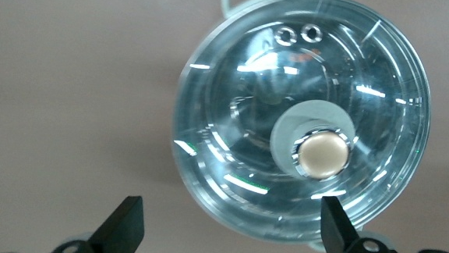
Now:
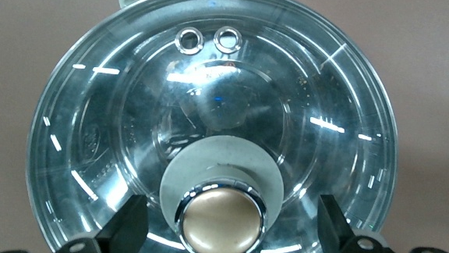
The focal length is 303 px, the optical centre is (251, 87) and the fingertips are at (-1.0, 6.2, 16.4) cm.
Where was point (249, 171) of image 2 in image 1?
[333, 122]
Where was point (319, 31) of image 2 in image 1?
[371, 19]
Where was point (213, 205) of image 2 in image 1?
[319, 143]
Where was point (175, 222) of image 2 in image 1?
[292, 158]
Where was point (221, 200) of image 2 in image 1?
[323, 139]
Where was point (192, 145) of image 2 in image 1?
[292, 108]
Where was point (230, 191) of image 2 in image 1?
[328, 133]
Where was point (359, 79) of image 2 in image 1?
[399, 53]
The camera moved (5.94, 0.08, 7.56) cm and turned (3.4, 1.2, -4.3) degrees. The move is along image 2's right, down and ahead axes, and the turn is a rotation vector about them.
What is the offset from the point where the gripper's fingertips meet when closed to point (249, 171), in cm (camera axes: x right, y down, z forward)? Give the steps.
Match in image 1: (333, 122)
Lens distortion: small
Without the rotation = (333, 122) rotated by (-3.4, -1.2, 4.3) degrees = (323, 146)
Parallax in x = 323 - 249 = 74 px
Pixels from centre = 323 - 251 = 72 px
Depth = (focal length · move right - pixels from centre · move ahead) / parallax = (303 · 5.94 - 72 · 7.56) / 74 = (1799.82 - 544.32) / 74 = 1255.5 / 74 = 17.0 cm
Right of the camera = (x - centre x) · depth / focal length = (249 - 251) · 17.0 / 303 = -0.1 cm
Down from the camera = (y - centre y) · depth / focal length = (171 - 87) · 17.0 / 303 = 4.7 cm
Offset = (right, down, depth) - fingertips = (-0.1, 4.7, 17.0) - (-1.0, 6.2, 16.4) = (0.9, -1.5, 0.6) cm
Between the fingers? maybe
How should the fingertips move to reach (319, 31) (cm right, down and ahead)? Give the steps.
Match in image 1: (371, 19)
Lens distortion: small
Without the rotation = (371, 19) rotated by (-3.4, -1.2, 4.3) degrees = (366, 47)
Parallax in x = 366 - 319 = 47 px
Pixels from centre = 366 - 251 = 115 px
Depth = (focal length · move right - pixels from centre · move ahead) / parallax = (303 · 5.94 - 115 · 7.56) / 47 = (1799.82 - 869.4) / 47 = 930.42 / 47 = 19.8 cm
Right of the camera = (x - centre x) · depth / focal length = (319 - 251) · 19.8 / 303 = 4.4 cm
Down from the camera = (y - centre y) · depth / focal length = (31 - 87) · 19.8 / 303 = -3.7 cm
Offset = (right, down, depth) - fingertips = (4.4, -3.7, 19.8) - (-1.0, 6.2, 16.4) = (5.4, -9.9, 3.4) cm
Between the fingers? no
